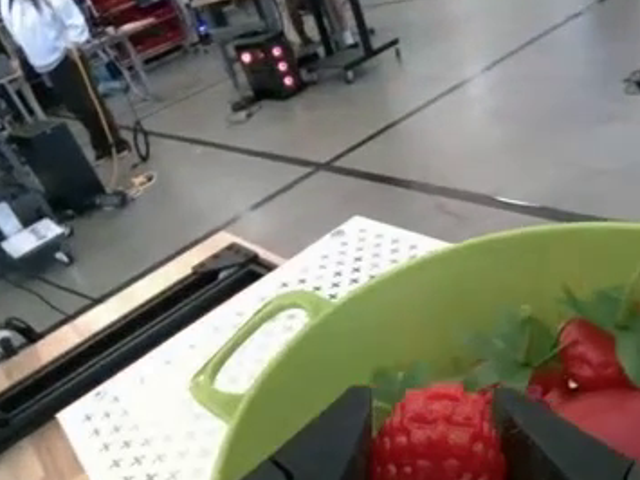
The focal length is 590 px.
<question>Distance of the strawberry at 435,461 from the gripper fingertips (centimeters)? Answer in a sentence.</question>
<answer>From the end effector fingertips to the strawberry at 435,461 it is 1.9 cm.</answer>
